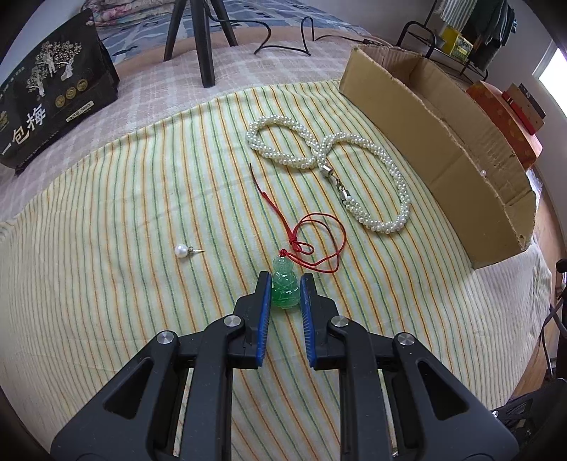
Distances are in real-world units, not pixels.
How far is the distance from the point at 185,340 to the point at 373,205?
0.151 metres

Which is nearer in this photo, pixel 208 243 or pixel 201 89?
pixel 208 243

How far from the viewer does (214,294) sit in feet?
0.398

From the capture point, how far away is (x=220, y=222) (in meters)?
0.139

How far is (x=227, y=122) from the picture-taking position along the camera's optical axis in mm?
175

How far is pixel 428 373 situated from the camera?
1.82 inches

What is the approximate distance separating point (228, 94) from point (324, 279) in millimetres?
187

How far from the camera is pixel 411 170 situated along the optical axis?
7.06 inches

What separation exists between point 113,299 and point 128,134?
14.7cm

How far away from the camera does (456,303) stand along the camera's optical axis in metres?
0.135

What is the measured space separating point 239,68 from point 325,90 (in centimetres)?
11.3

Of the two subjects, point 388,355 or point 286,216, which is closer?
point 388,355

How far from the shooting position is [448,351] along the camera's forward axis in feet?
0.388

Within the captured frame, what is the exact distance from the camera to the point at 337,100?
0.679 ft

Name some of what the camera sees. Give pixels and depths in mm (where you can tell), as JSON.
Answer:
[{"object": "green jade pendant", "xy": [284, 288], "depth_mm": 117}, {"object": "black bag", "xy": [50, 106]}, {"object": "red cord", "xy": [321, 245]}, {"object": "pearl earring", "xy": [181, 251], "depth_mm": 125}, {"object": "pearl necklace", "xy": [369, 184]}, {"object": "open cardboard box", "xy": [443, 153], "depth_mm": 137}]

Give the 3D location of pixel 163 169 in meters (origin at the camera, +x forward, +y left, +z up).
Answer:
(0.149, 0.095, 0.042)

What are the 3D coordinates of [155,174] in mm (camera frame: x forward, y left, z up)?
(147, 101, 39)

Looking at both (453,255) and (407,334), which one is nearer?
(407,334)
